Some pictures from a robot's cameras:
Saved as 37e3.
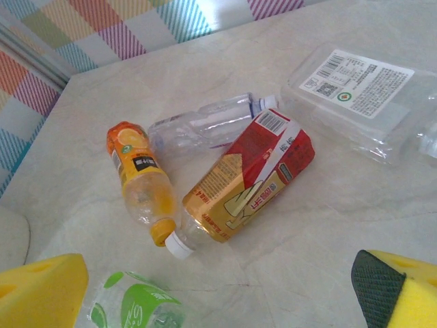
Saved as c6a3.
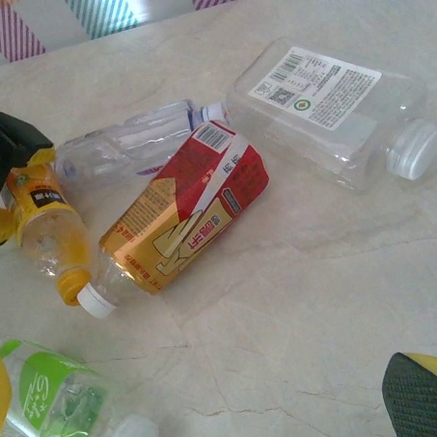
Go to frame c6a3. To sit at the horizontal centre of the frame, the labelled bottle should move left.
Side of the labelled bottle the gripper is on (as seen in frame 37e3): right
